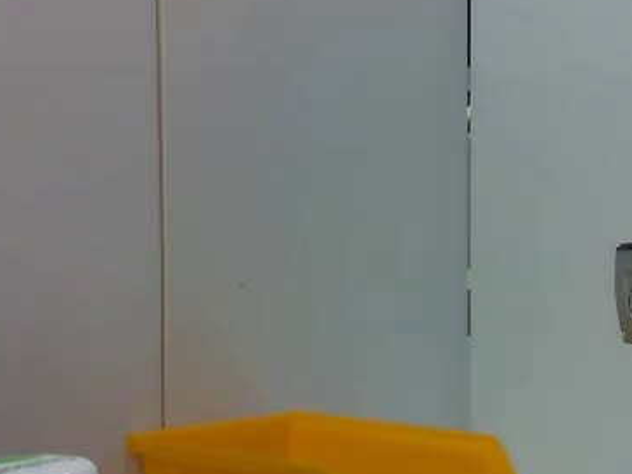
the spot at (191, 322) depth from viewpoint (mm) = 694
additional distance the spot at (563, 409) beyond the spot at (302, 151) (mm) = 157
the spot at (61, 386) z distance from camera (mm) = 608
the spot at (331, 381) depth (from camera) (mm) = 822
